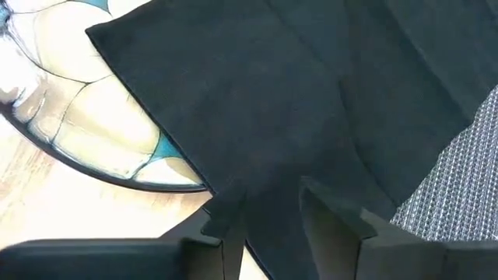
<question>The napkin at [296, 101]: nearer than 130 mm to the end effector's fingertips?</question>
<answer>Yes</answer>
